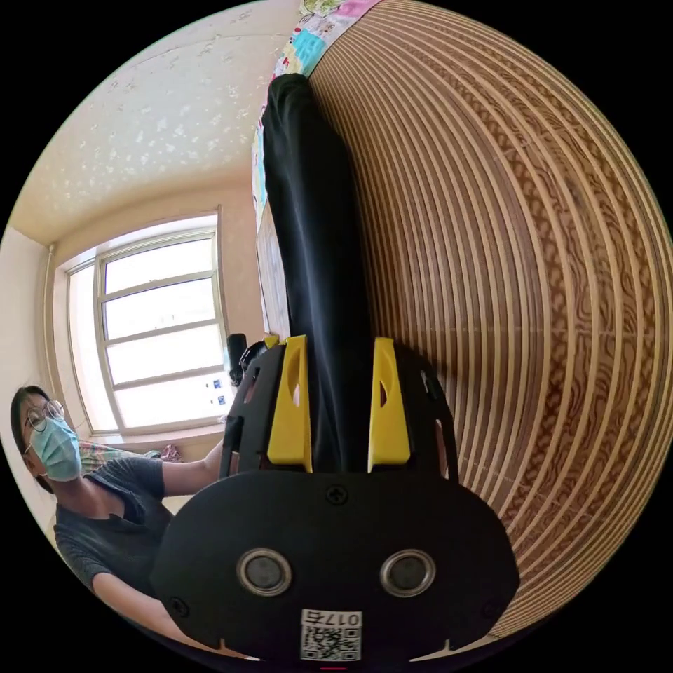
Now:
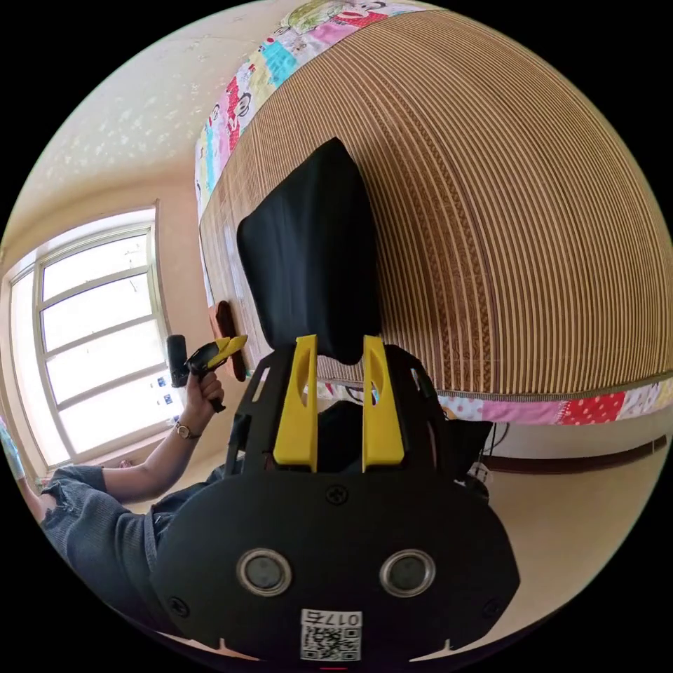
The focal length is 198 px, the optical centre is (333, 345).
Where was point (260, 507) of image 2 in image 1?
on the gripper
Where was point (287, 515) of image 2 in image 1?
on the gripper
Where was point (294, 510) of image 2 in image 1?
on the gripper
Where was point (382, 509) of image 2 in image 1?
on the gripper
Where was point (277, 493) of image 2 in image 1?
on the gripper
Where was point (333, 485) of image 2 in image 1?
on the gripper
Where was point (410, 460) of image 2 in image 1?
on the gripper
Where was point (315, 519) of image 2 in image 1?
on the gripper
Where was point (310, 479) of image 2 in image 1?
on the gripper
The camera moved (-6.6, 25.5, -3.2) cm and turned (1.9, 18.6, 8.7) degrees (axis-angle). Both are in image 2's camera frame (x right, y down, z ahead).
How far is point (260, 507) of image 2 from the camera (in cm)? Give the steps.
Same point in image 1: it moves with the camera, so can't triangulate
Depth by eye ~ 4.0 cm
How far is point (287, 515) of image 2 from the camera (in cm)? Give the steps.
Same point in image 1: it moves with the camera, so can't triangulate
Depth by eye ~ 3.9 cm
